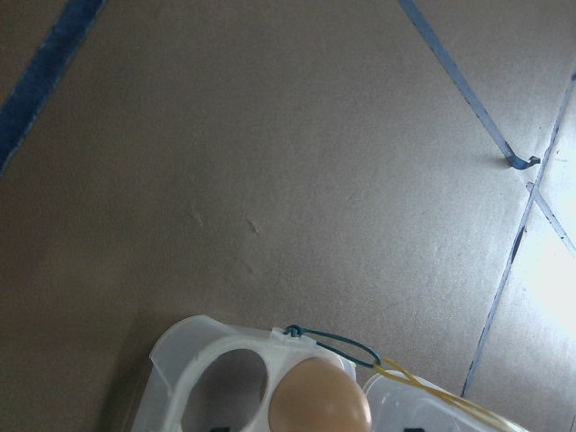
### is the spot at pixel (333, 296) further away than 37 centimeters from cam
Write 1 for yes and 0 for no.
0

### Measure the straight-line distance from the spot at pixel (92, 363) to the spot at pixel (319, 328). I need it in centimeters. Round it.
13 centimeters.

### How far away does the spot at pixel (419, 46) sit from the point where this was shot? I need it in centimeters. Round it.
27 centimeters.

### Estimate the true distance between the spot at pixel (417, 86) and the spot at pixel (333, 296). I need it in centimeters. Round it.
15 centimeters.

